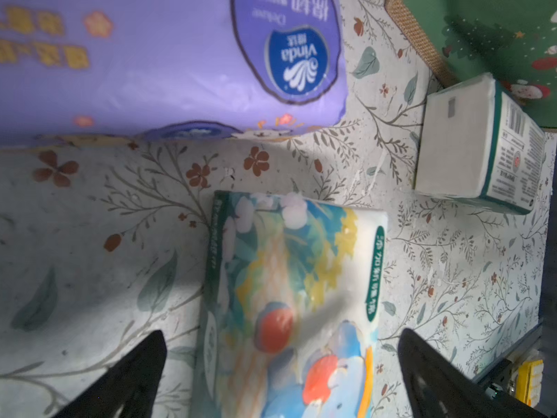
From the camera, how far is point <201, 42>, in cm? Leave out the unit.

6.7

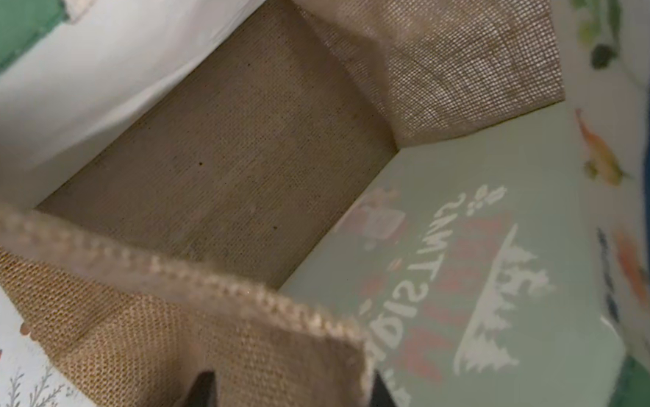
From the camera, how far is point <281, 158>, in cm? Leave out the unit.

29.8

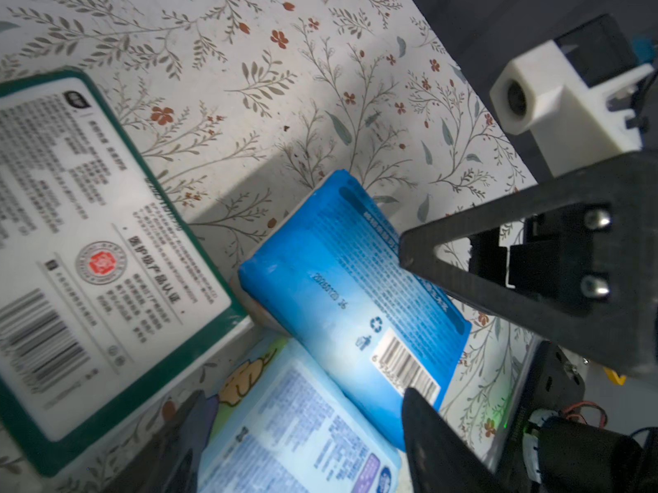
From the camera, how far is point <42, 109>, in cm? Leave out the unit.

10.5

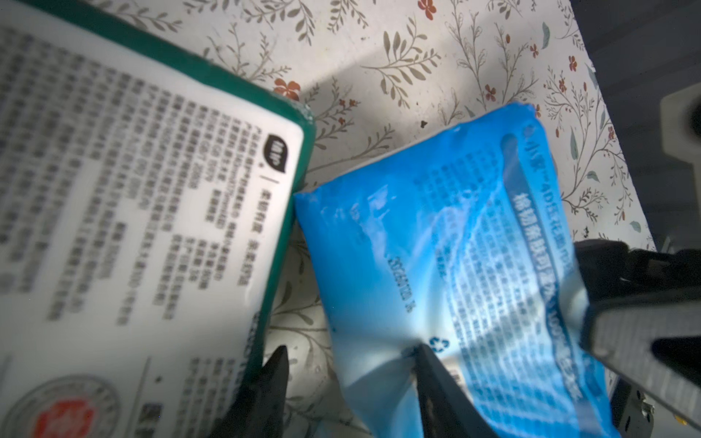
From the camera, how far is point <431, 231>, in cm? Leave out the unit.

9.3

